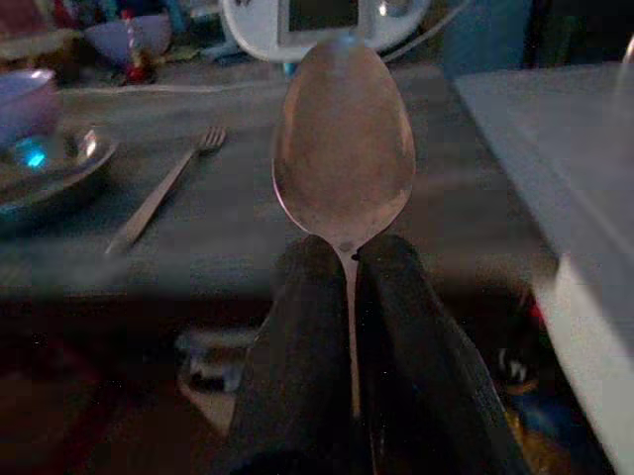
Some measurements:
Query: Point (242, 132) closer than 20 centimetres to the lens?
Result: No.
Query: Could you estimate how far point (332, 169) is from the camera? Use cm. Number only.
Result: 11.2
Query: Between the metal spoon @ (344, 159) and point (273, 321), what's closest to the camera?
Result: point (273, 321)
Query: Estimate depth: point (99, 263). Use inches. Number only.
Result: 9.7
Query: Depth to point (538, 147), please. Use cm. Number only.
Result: 28.2
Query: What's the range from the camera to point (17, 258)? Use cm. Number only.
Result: 26.1
